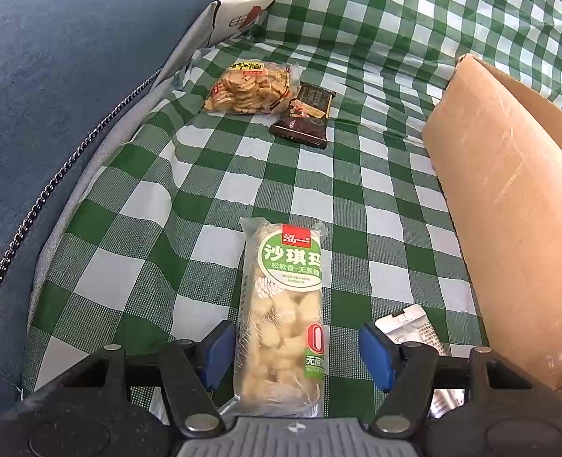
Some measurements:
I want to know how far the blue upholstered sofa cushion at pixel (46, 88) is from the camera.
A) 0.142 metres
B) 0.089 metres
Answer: A
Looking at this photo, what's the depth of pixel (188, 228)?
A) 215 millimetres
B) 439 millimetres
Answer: A
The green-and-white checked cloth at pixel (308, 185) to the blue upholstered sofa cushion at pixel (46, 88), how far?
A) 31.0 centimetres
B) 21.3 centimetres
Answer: B
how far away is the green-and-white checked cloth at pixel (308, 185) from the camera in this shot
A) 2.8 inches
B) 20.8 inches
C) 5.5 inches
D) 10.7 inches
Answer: D
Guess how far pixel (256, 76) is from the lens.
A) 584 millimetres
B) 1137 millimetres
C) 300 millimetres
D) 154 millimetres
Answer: C
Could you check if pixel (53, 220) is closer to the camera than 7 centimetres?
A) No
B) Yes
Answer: A
